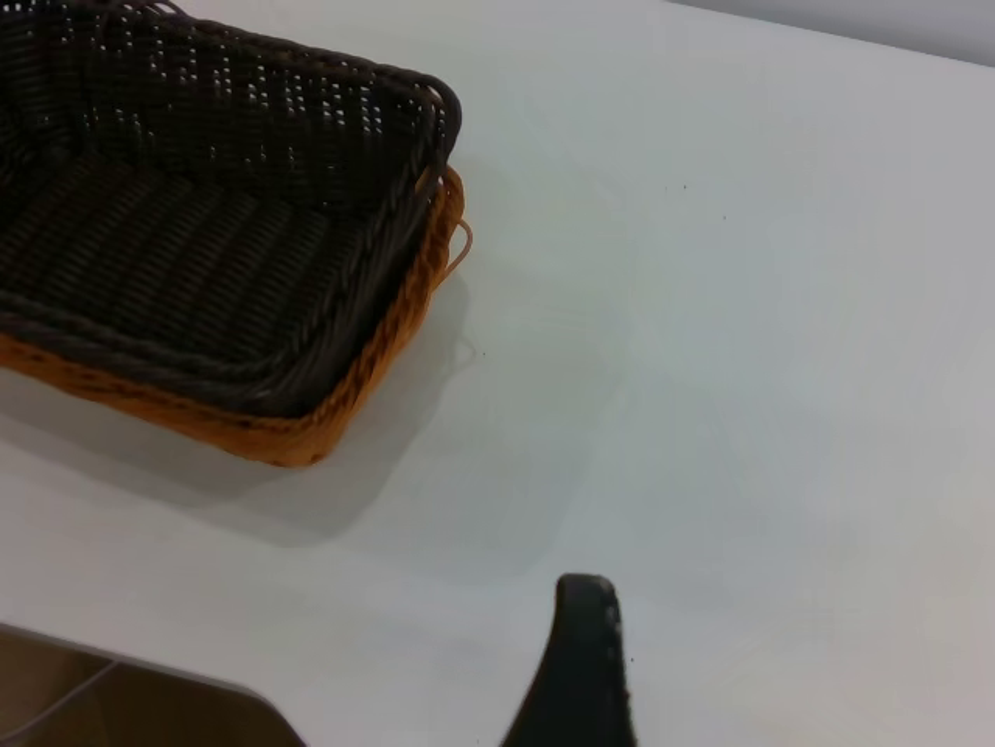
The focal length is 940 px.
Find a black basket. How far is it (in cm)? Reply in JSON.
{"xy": [187, 234], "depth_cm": 55.2}
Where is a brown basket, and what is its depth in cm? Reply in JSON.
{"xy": [336, 413], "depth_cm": 43.2}
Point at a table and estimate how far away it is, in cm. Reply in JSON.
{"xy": [748, 280], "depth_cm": 60.6}
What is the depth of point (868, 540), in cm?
51.4
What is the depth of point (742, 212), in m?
0.637
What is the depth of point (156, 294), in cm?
52.7
